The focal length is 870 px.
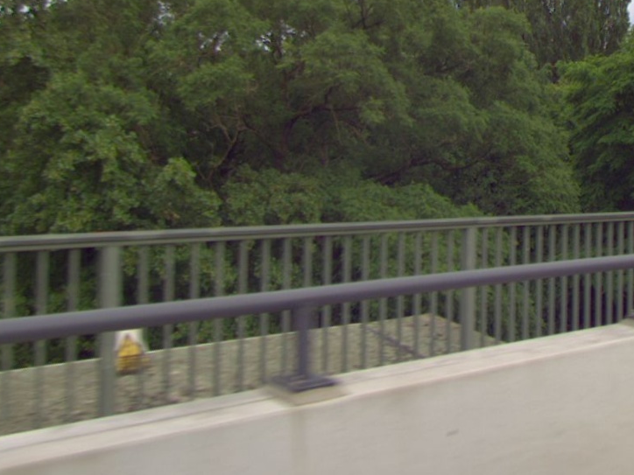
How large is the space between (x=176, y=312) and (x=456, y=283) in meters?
4.91

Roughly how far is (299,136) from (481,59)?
4765 millimetres

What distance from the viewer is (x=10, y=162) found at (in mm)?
16113

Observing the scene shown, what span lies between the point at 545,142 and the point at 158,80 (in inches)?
346

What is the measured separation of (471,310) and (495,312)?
0.94 metres

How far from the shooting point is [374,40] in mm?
19550

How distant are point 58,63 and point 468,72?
9.70m

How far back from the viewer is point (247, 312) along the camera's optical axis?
15.8 metres

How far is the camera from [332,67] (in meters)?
17.7

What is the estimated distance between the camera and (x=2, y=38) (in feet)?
56.2

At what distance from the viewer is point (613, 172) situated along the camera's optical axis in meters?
29.2

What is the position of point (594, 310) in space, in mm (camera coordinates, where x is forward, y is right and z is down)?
(31574, 10238, 2632)

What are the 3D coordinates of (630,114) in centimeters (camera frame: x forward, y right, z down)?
(2725, 1025, -383)

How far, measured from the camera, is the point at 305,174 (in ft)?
65.9

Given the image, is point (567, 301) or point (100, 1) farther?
point (567, 301)

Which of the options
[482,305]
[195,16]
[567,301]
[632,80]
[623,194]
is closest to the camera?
[482,305]

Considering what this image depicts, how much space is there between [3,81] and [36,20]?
4.48 feet

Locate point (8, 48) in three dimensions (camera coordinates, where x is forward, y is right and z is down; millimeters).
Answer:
(17016, -5824, -3484)

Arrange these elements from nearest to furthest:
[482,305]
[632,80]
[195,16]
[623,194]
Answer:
[482,305]
[195,16]
[632,80]
[623,194]

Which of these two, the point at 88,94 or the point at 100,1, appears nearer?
the point at 88,94

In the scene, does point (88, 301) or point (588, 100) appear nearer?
point (88, 301)

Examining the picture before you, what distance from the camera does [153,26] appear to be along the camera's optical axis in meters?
19.5

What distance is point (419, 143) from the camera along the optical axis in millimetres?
20388
